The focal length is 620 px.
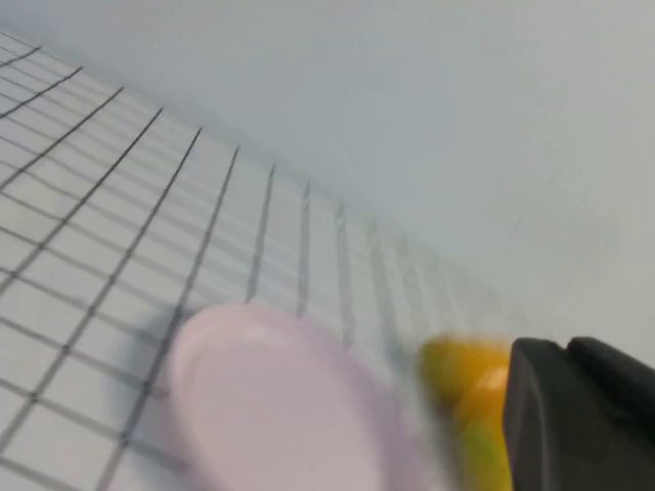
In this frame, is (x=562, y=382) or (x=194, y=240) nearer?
(x=562, y=382)

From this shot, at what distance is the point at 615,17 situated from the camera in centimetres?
63.8

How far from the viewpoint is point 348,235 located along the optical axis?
0.69 m

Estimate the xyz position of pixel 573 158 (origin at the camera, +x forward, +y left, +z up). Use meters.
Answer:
(0.717, -0.288, 0.110)

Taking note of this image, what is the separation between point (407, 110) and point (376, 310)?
251 mm

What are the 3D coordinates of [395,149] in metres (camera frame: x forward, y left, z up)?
(0.724, -0.084, 0.122)

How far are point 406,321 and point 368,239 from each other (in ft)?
0.48

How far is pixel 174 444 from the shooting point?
0.32 m

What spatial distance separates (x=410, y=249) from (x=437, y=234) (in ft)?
0.13

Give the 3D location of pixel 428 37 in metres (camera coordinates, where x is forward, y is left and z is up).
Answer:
(0.658, -0.111, 0.230)

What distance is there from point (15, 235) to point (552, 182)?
58.2 cm

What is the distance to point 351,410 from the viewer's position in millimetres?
424

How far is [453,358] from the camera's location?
1.672 ft

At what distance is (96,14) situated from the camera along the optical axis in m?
0.66

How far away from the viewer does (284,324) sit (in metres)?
0.44

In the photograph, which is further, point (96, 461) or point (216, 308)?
point (216, 308)

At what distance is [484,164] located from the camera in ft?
2.39

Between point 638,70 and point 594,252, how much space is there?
0.744 ft

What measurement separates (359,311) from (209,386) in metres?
0.22

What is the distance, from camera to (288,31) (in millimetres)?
662

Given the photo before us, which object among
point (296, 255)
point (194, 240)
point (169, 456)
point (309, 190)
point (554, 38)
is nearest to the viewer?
point (169, 456)

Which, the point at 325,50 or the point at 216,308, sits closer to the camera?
the point at 216,308

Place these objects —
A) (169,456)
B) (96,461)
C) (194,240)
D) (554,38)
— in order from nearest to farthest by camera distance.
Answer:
(96,461)
(169,456)
(194,240)
(554,38)
